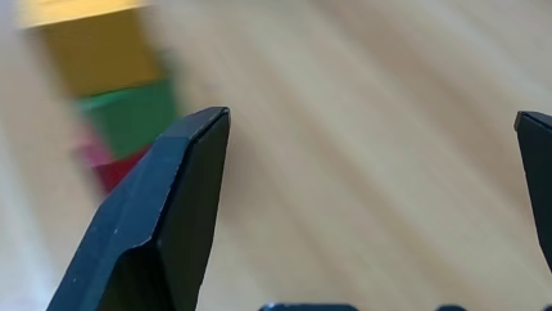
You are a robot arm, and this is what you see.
narrower than 2 centimeters, the green block at <130, 116>? Answer in JSON. Answer: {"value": false}
depth from camera for the green block at <130, 116>
Report lengths in cm. Answer in JSON. Answer: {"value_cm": 20.7}
What is the true 3D distance from the red block at <108, 170> to the green block at <130, 116> (cm)? Answer in JSON. Answer: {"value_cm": 3.3}
